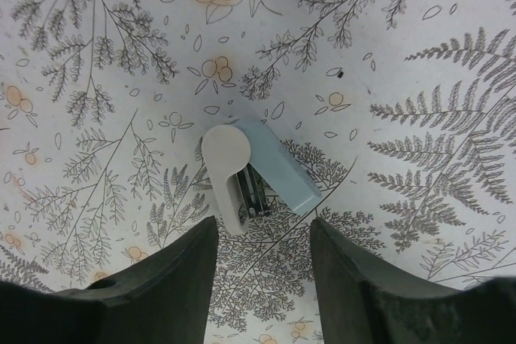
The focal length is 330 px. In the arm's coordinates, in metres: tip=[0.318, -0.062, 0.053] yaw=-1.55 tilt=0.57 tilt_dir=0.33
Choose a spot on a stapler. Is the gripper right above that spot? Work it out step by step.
Stapler: at (247, 156)
Where the gripper would land: (280, 186)
Error right in the image ≈ -0.013 m
Error up in the image ≈ 0.025 m
Image right, in the arm's axes = (cos(yaw), sin(yaw)) = (cos(-1.55), sin(-1.55)) = (0.021, -1.000)
Image up, in the arm's axes = (-sin(yaw), cos(yaw)) = (1.000, 0.021)
Move = error right * image right + error up * image up = -0.013 * (0.021, -1.000) + 0.025 * (1.000, 0.021) = (0.025, 0.014) m
New position = tip + move = (0.318, -0.062) + (0.025, 0.014) = (0.343, -0.048) m
Distance to move = sqrt(0.025^2 + 0.014^2) = 0.029 m
Lined up (within 0.02 m)? 0.029 >= 0.02, so no
